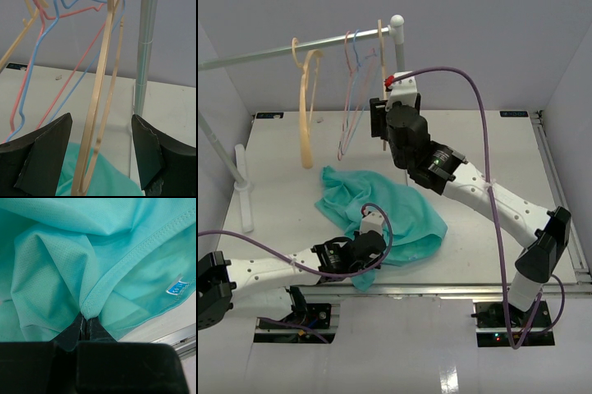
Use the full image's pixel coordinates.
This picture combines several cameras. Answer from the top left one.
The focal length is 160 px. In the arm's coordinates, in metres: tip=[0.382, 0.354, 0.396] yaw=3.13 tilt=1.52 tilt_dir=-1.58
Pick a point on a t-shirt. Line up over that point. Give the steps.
T-shirt: pixel (107, 183)
Where the gripper would land: (100, 118)
Error right in the picture ≈ -0.011 m (measured parallel to the ground, though from here the point appears right of the landing spot)
Error up in the picture ≈ -0.005 m
Picture right, in the arm's axes = (cos(yaw), sin(yaw)) = (cos(3.13), sin(3.13)) = (-1.000, 0.012)
Picture up, in the arm's axes = (-sin(yaw), cos(yaw)) = (-0.012, -1.000)
Move = error right · picture right + error up · picture up = -0.011 · (-1.000, 0.012) + (-0.005) · (-0.012, -1.000) = (0.011, 0.005) m
Target = tip + move = (0.382, 0.354) + (0.011, 0.005) = (0.393, 0.359) m
Length of the move = √(0.011² + 0.005²) = 0.012 m
Lined up before the move (within 0.02 m)? 0.012 < 0.02, so yes
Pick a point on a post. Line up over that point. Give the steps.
Post: pixel (144, 61)
Where the gripper would land: (100, 118)
Error right in the picture ≈ 0.063 m
Error up in the picture ≈ 0.137 m
Picture right, in the arm's axes = (cos(yaw), sin(yaw)) = (cos(3.13), sin(3.13)) = (-1.000, 0.012)
Picture up, in the arm's axes = (-sin(yaw), cos(yaw)) = (-0.012, -1.000)
Move = error right · picture right + error up · picture up = 0.063 · (-1.000, 0.012) + 0.137 · (-0.012, -1.000) = (-0.065, -0.136) m
Target = tip + move = (0.382, 0.354) + (-0.065, -0.136) = (0.317, 0.218) m
Length of the move = √((-0.065)² + (-0.136)²) = 0.151 m
Lined up before the move (within 0.02 m)? 0.151 ≥ 0.02, so no
